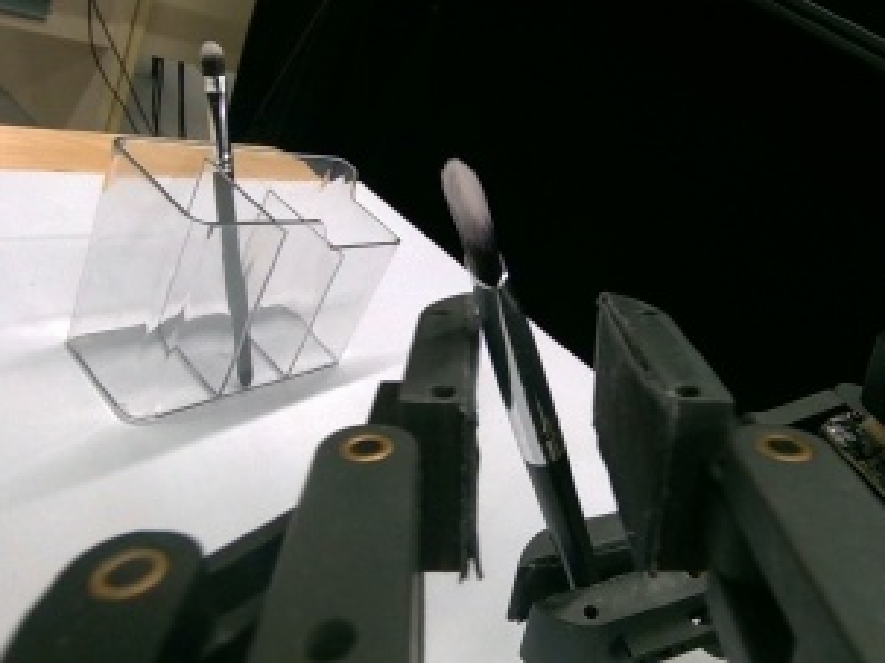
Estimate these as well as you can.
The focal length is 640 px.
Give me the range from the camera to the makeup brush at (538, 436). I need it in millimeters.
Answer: roughly 105 mm
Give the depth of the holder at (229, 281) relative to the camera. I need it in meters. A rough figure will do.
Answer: roughly 0.25 m
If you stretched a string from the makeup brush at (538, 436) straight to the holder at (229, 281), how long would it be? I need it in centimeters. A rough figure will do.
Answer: roughly 18 cm
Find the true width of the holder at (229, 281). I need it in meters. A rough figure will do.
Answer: roughly 0.13 m
